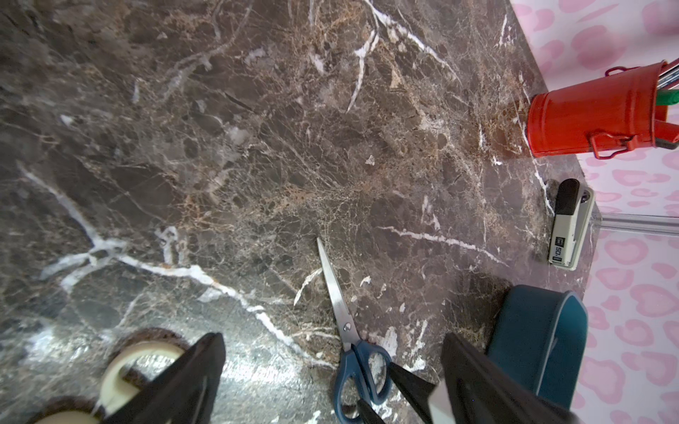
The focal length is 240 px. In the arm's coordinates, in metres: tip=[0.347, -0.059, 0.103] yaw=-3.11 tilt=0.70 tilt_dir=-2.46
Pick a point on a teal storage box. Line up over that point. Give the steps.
Teal storage box: at (536, 348)
Spot straight below the gripper: (262, 281)
Gap right in the picture ≈ 0.315 m
Gap up in the picture ≈ -0.122 m
Picture right, in the arm's axes = (cos(yaw), sin(yaw)) = (cos(-3.11), sin(-3.11)) = (-1.000, -0.032)
Picture up, in the arm's axes = (-sin(yaw), cos(yaw)) = (0.032, -1.000)
Move = gap right × picture right + gap up × picture up = 0.315 × (-1.000, -0.032) + (-0.122) × (0.032, -1.000) = (-0.319, 0.112) m
New position = tip + move = (0.347, -0.059) + (-0.319, 0.112) = (0.028, 0.053) m
Distance to move = √((-0.319)² + 0.112²) = 0.338 m
Already lined up (within 0.02 m)? 0.338 ≥ 0.02, so no
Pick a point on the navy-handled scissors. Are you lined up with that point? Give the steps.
Navy-handled scissors: at (354, 367)
Spot straight below the gripper: (262, 281)
Gap right in the picture ≈ 0.077 m
Gap up in the picture ≈ -0.086 m
Picture right, in the arm's axes = (cos(yaw), sin(yaw)) = (cos(-3.11), sin(-3.11)) = (-1.000, -0.032)
Picture up, in the arm's axes = (-sin(yaw), cos(yaw)) = (0.032, -1.000)
Move = gap right × picture right + gap up × picture up = 0.077 × (-1.000, -0.032) + (-0.086) × (0.032, -1.000) = (-0.080, 0.084) m
New position = tip + move = (0.347, -0.059) + (-0.080, 0.084) = (0.267, 0.025) m
Distance to move = √((-0.080)² + 0.084²) = 0.116 m
Lined up (within 0.02 m)? 0.116 ≥ 0.02, so no
